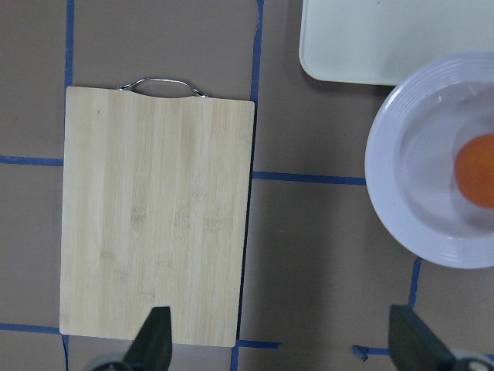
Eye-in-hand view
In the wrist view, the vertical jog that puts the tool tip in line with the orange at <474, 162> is fifty-six millimetres up.
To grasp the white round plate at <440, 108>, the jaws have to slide right.
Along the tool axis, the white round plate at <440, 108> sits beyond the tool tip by two hundred eighty-two millimetres.
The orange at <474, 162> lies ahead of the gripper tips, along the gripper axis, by two hundred sixty-five millimetres.
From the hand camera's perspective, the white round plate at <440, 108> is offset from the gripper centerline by one hundred twenty millimetres up.
